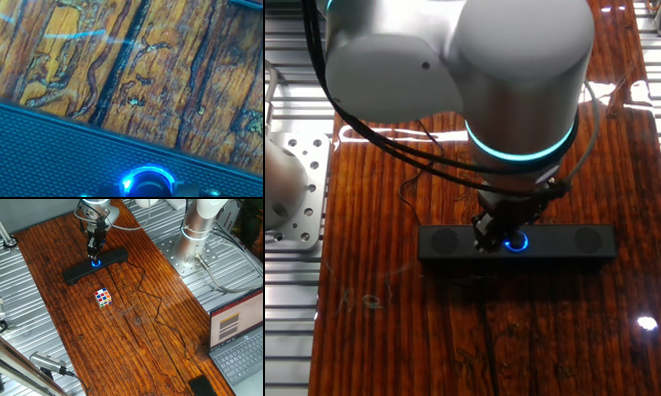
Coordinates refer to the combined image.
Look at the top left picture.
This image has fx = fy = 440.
Input: Depth reading at the spot at x=77, y=66 (cm)? Reply in plain English.
Output: Looks like 32.0 centimetres.
Input: How far does the camera sit from the spot at x=114, y=120 (cm)? Reply in plain English.
Output: Approximately 32.5 centimetres.
Input: What's the straight distance from the spot at x=77, y=66 over to the spot at x=71, y=153 (cm)? Reply in plain English.
Output: 7.7 centimetres
